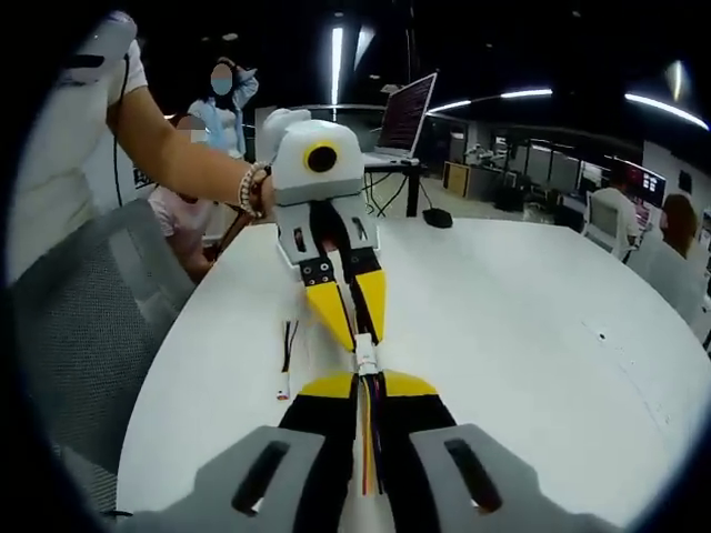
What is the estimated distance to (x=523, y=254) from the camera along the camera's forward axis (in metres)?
0.43

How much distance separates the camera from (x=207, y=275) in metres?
0.33

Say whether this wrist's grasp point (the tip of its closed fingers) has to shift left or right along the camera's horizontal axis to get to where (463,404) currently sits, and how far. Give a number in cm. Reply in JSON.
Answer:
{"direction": "right", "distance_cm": 7.4}

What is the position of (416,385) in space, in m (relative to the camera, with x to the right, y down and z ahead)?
(0.022, 0.050, 0.089)

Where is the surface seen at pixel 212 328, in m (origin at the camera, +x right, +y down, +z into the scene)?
(-0.180, 0.070, 0.231)

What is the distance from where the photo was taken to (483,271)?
36.0 cm

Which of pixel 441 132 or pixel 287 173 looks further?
pixel 441 132

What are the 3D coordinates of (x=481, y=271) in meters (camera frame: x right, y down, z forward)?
(0.199, 0.004, 0.360)

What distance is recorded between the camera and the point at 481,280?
335 mm

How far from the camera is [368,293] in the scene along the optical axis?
0.511ft

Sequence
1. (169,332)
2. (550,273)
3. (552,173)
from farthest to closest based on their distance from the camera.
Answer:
(552,173)
(550,273)
(169,332)

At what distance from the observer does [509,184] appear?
159.31 inches

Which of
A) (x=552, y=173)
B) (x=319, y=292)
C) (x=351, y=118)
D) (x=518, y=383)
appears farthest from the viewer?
(x=351, y=118)

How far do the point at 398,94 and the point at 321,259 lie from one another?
0.75m

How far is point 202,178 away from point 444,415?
14.56 inches

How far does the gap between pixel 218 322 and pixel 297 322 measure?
0.10 meters

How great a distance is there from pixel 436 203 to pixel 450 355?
4046mm

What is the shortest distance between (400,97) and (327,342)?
740 mm

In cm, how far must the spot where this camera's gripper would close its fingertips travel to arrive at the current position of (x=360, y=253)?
8.1

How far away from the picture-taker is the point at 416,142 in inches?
18.80

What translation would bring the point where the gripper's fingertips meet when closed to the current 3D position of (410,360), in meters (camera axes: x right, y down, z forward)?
(0.033, 0.032, 0.081)

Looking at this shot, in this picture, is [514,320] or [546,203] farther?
[546,203]

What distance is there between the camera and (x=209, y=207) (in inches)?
28.62

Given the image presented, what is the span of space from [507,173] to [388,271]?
5.17 m

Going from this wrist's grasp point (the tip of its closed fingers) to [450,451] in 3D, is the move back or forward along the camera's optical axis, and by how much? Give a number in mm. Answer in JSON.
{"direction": "back", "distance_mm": 82}

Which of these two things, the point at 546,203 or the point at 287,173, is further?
the point at 546,203

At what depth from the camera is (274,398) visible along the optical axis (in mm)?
167
